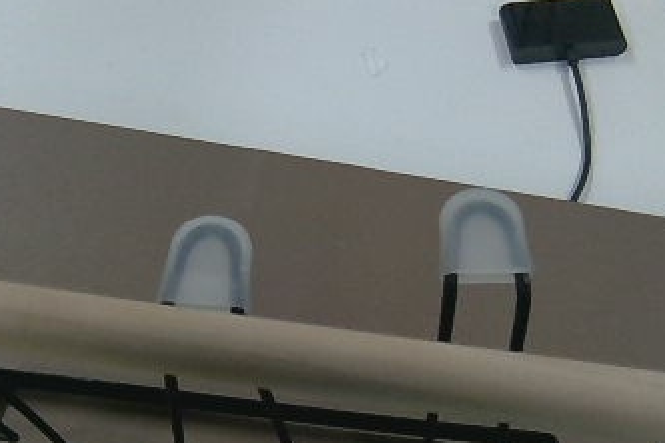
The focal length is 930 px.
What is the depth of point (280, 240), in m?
0.409
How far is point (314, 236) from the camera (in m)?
0.410
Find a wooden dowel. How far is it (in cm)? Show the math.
Position in the image: (346, 370)
Endpoints: (181, 374), (190, 309)
Span in pixels = √((190 - 181)² + (374 - 309)²) = 66 px
Actual span ≈ 1.3 cm
Depth = focal length · actual span / span in pixels = 930 · 1.3 / 66 = 18.3 cm
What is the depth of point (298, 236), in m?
0.410
